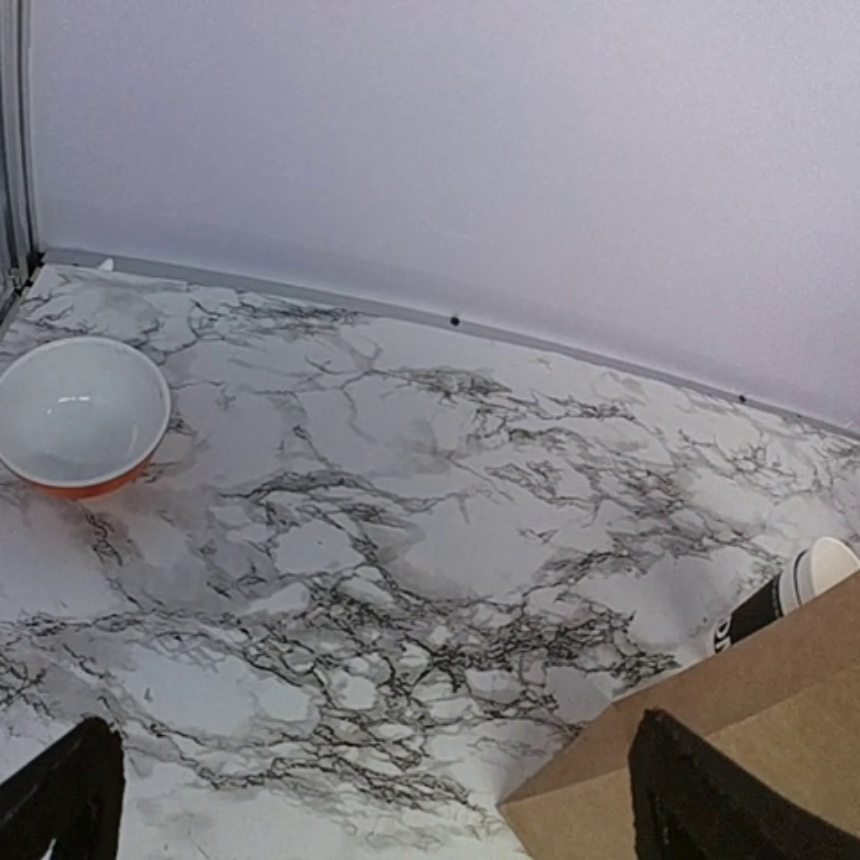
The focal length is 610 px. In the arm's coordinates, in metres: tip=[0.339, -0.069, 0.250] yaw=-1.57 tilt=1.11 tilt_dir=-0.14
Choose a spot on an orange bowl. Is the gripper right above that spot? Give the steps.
Orange bowl: at (77, 414)
Where the gripper would land: (251, 812)
Error right in the image ≈ -0.141 m
Error up in the image ≈ 0.231 m
Image right, in the arm's axes = (cos(yaw), sin(yaw)) = (cos(-1.57), sin(-1.57)) = (0.001, -1.000)
Image up, in the arm's axes = (-sin(yaw), cos(yaw)) = (1.000, 0.001)
Move = error right · image right + error up · image up = -0.141 · (0.001, -1.000) + 0.231 · (1.000, 0.001) = (0.231, 0.141) m
New position = tip + move = (0.339, -0.069) + (0.231, 0.141) = (0.570, 0.072) m
Distance to move = √(0.231² + 0.141²) = 0.271 m
Lined up (within 0.02 m)? 0.271 ≥ 0.02, so no
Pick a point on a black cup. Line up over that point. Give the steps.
Black cup: at (762, 611)
Where the gripper would land: (251, 812)
Error right in the image ≈ 0.331 m
Error up in the image ≈ 0.105 m
Image right, in the arm's axes = (cos(yaw), sin(yaw)) = (cos(-1.57), sin(-1.57)) = (0.001, -1.000)
Image up, in the arm's axes = (-sin(yaw), cos(yaw)) = (1.000, 0.001)
Move = error right · image right + error up · image up = 0.331 · (0.001, -1.000) + 0.105 · (1.000, 0.001) = (0.105, -0.331) m
New position = tip + move = (0.339, -0.069) + (0.105, -0.331) = (0.444, -0.400) m
Distance to move = √(0.105² + (-0.331)²) = 0.347 m
Lined up before the move (within 0.02 m)? 0.347 ≥ 0.02, so no
